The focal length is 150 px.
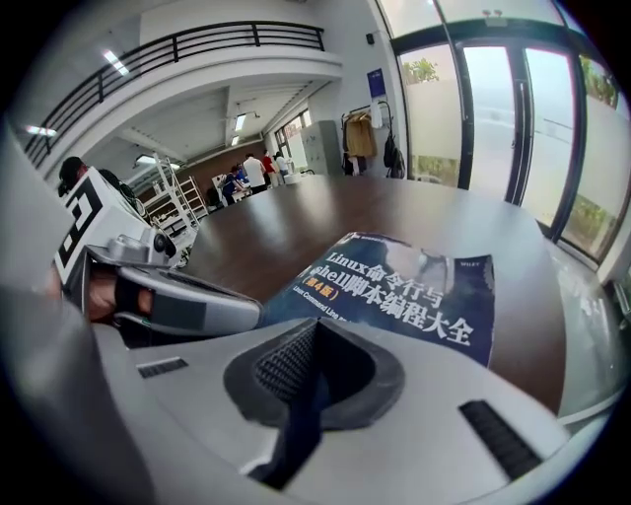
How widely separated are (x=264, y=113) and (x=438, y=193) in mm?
5526

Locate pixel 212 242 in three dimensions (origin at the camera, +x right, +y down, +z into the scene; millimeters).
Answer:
(-327, -13, 405)

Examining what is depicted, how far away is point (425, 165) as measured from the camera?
2031 mm

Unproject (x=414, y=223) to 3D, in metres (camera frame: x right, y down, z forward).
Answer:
(0.193, -0.046, 0.265)

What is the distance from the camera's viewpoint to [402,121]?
1.755 meters

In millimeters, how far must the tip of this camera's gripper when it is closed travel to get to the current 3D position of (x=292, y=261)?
151

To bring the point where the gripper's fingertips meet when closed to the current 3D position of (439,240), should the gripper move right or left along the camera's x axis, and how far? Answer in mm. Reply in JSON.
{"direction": "right", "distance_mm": 211}

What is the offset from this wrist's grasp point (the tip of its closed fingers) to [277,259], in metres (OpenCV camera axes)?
(-0.066, -0.029, 0.158)

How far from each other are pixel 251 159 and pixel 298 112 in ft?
7.707

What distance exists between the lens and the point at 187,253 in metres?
2.225

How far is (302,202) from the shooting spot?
1.674 ft

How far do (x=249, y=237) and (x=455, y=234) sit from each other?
455mm

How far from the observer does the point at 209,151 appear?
4619mm

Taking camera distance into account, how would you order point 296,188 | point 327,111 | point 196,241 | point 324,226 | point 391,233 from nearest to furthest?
point 391,233 → point 324,226 → point 196,241 → point 296,188 → point 327,111

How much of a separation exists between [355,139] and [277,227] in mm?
2631

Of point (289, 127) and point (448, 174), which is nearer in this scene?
point (448, 174)

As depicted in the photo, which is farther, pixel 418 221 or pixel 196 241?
pixel 196 241

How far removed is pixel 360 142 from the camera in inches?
87.18

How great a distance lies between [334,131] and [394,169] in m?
1.811

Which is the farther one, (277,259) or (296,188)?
(296,188)

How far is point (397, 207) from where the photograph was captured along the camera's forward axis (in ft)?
1.096

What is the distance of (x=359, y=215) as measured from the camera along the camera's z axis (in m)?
0.339

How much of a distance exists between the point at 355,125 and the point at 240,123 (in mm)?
3019

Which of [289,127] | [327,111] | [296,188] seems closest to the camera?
[296,188]

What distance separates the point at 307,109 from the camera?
344.9 cm

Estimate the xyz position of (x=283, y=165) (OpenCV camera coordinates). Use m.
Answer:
(-1.395, -3.284, 5.505)
